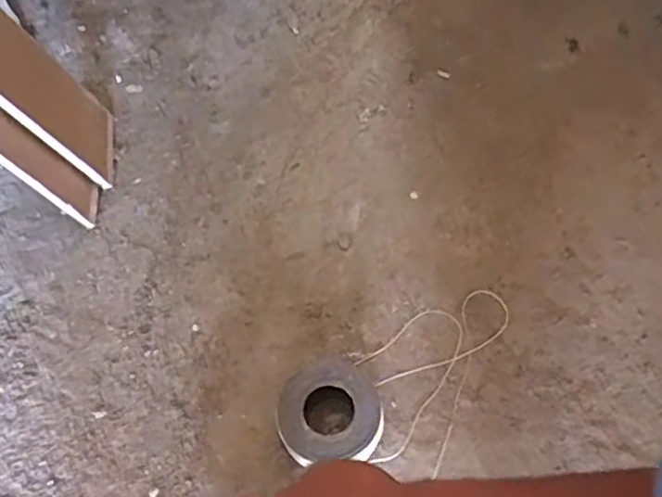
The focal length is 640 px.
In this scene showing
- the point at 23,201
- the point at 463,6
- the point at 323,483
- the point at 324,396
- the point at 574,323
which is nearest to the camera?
the point at 323,483

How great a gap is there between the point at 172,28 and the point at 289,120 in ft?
0.67

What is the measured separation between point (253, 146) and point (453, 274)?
259 mm

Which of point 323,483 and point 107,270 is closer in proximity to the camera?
point 323,483

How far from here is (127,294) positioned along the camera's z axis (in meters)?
0.62

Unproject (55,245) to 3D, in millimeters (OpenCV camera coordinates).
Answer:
(-279, -3, 647)

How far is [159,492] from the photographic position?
526 mm

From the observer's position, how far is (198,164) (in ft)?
2.26

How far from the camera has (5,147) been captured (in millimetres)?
551

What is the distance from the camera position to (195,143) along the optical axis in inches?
27.63

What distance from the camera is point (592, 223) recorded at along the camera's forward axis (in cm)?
63.2

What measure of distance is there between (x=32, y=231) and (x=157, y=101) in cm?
19.8

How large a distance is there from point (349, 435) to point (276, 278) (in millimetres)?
178

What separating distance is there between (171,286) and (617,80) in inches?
21.03

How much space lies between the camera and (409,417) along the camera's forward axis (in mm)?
546

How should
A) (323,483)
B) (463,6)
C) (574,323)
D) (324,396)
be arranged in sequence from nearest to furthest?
(323,483)
(324,396)
(574,323)
(463,6)

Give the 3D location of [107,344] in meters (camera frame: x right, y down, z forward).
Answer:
(-0.207, 0.089, 0.593)

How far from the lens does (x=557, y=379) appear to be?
55.6cm

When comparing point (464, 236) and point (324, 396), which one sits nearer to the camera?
point (324, 396)

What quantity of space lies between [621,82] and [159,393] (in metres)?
0.59

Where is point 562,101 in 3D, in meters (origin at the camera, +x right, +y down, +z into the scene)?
(0.259, -0.164, 0.715)

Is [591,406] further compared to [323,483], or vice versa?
[591,406]

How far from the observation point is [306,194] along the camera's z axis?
26.31 inches
